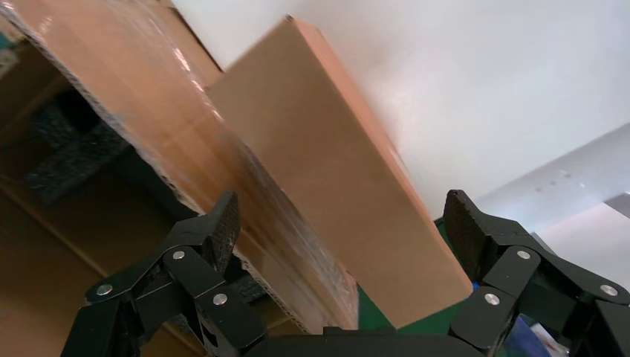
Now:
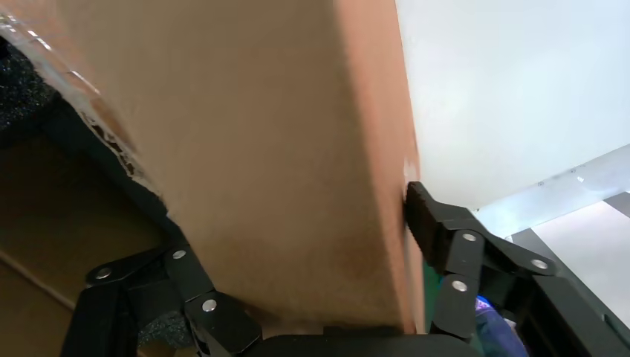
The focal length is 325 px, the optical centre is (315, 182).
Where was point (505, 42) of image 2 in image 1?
[444, 84]
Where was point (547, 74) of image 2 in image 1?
[483, 104]
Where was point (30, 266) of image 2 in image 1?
[107, 270]
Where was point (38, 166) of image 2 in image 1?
[110, 195]
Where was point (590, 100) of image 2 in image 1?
[525, 120]
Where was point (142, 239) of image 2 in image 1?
hidden
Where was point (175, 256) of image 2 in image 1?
on the gripper
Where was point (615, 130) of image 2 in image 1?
[553, 142]
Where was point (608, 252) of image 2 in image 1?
[611, 251]
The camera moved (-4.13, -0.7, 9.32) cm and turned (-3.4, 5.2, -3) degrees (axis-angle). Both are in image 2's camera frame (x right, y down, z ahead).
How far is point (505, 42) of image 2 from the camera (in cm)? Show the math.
Same point in image 1: (444, 84)
Lens distortion: small
Corrected for the turn = (444, 84) rotated by (3.4, -5.2, 3) degrees = (418, 72)
Parallax in x = 418 - 505 = -87 px
Pixels from centre = 418 - 315 = 103 px
Depth = (focal length · move right - pixels from centre · move ahead) / parallax = (325 · (-4.13) - 103 · 9.32) / (-87) = (-1342.25 - 959.96) / (-87) = -2302.21 / (-87) = 26.5 cm
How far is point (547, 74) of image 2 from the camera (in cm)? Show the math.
Same point in image 1: (483, 104)
Lens distortion: small
Corrected for the turn = (483, 104) rotated by (3.4, -5.2, 3) degrees = (454, 95)
Parallax in x = 454 - 547 = -93 px
Pixels from centre = 454 - 315 = 139 px
Depth = (focal length · move right - pixels from centre · move ahead) / parallax = (325 · (-4.13) - 139 · 9.32) / (-93) = (-1342.25 - 1295.48) / (-93) = -2637.73 / (-93) = 28.4 cm
